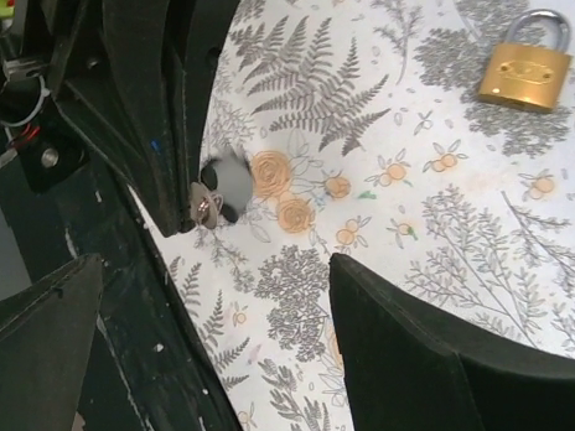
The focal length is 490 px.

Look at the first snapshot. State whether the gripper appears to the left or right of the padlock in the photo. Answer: Left.
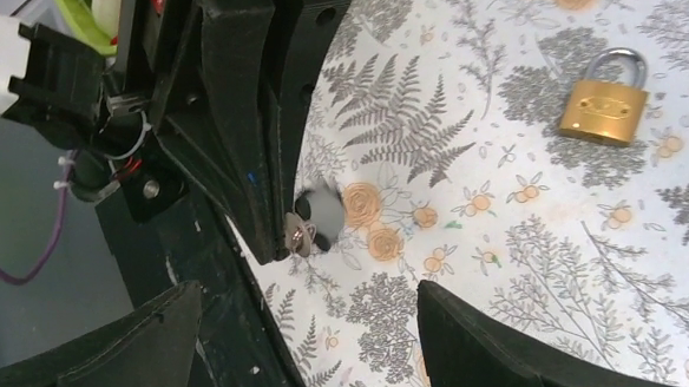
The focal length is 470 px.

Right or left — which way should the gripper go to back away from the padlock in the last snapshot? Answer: Left.
